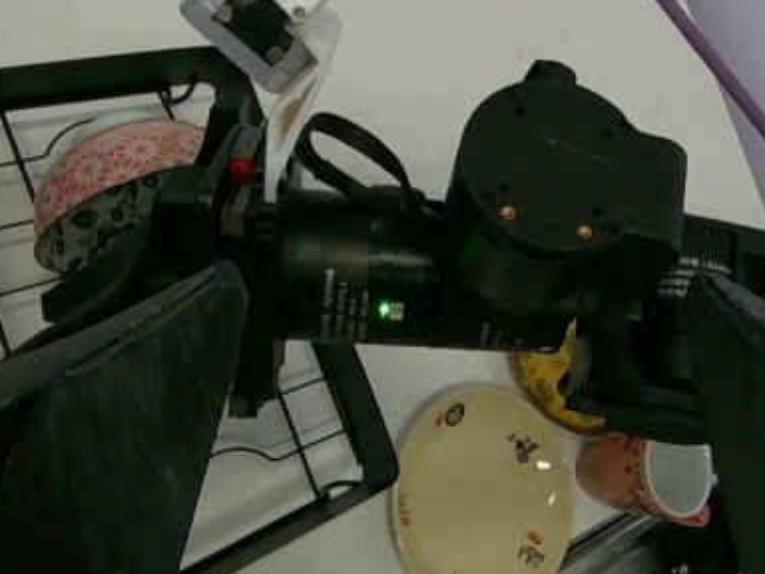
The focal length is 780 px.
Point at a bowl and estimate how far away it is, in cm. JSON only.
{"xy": [94, 196], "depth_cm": 37.3}
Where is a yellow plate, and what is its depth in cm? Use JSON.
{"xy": [481, 501], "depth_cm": 55.3}
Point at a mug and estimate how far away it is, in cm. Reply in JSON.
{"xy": [630, 475], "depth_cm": 55.4}
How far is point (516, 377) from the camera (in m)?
0.609
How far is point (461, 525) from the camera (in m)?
0.538
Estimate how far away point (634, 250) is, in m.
0.224
